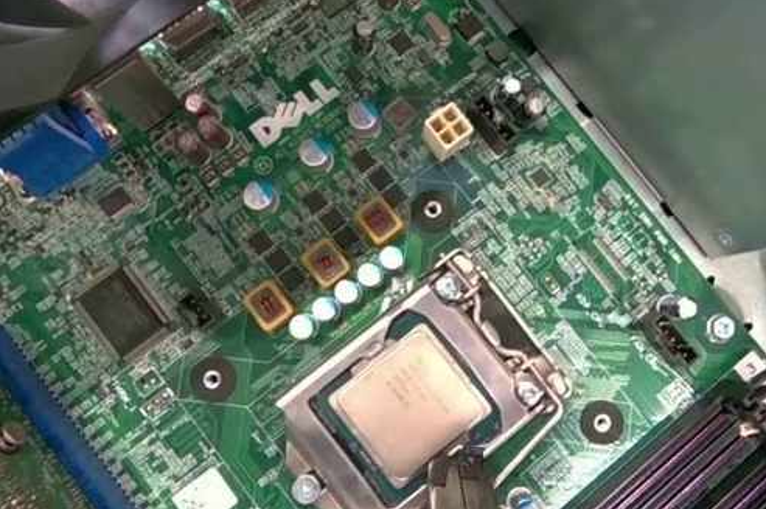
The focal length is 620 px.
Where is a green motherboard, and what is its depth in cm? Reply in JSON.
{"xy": [578, 256], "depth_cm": 17.7}
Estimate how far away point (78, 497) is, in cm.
14.5
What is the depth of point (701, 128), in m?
0.151
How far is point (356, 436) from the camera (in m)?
0.162
